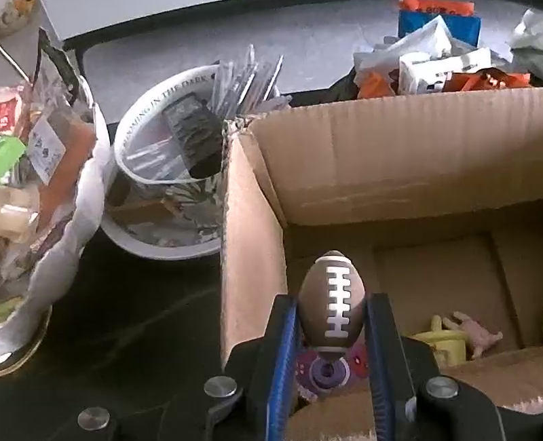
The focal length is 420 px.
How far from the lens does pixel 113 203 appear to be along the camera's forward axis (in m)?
0.356

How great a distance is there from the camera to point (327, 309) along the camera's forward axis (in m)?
0.113

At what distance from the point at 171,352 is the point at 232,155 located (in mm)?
183

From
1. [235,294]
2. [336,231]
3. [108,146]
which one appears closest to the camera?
[235,294]

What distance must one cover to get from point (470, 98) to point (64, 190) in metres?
0.248

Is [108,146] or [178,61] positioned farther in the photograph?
[178,61]

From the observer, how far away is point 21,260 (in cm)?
24.3

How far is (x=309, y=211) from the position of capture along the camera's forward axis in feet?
0.777

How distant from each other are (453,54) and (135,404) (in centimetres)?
37.1

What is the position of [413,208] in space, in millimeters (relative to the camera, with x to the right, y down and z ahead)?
(81, -6, 232)

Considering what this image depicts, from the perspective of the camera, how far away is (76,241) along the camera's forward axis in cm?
25.4

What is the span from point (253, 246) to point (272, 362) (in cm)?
10.2

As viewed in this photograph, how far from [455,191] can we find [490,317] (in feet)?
0.349

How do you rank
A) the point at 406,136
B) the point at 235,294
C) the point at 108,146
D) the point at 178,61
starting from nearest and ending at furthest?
1. the point at 235,294
2. the point at 406,136
3. the point at 108,146
4. the point at 178,61

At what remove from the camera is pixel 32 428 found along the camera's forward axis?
0.283 metres

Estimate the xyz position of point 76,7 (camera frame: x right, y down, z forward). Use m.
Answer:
(-0.669, -0.678, 1.151)

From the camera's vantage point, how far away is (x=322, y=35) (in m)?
1.188

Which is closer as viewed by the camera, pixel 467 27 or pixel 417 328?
pixel 417 328

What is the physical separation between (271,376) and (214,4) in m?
1.297

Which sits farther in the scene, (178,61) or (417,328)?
(178,61)

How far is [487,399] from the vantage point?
70 millimetres

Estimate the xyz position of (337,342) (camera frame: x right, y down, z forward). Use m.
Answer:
(0.018, 0.034, 0.111)

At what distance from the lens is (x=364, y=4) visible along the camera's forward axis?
1.255 m
